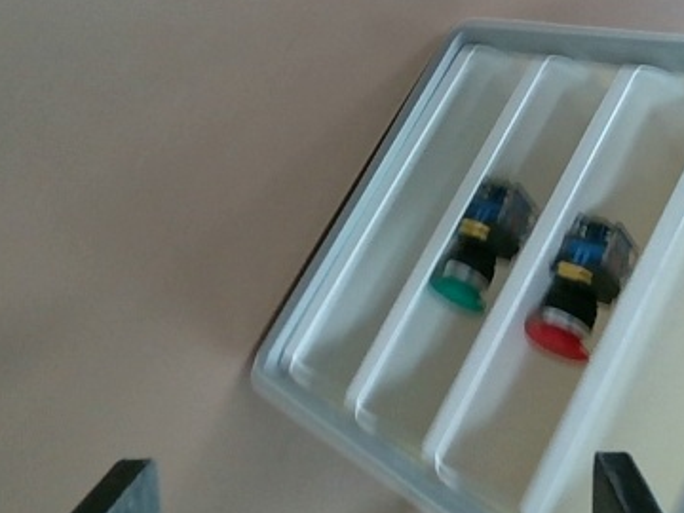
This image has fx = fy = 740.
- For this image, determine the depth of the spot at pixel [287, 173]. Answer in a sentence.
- From the lens, the spot at pixel [287, 173] is about 470 millimetres away.
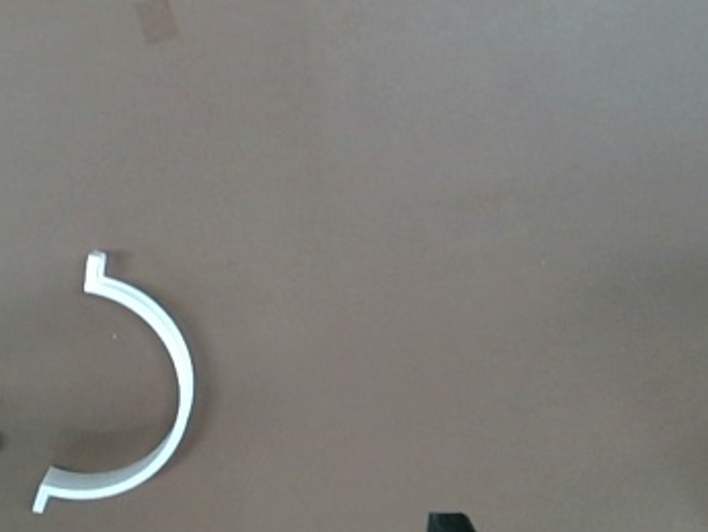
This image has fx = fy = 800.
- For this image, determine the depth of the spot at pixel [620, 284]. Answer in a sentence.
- From the lens, the spot at pixel [620, 284] is about 587 millimetres away.
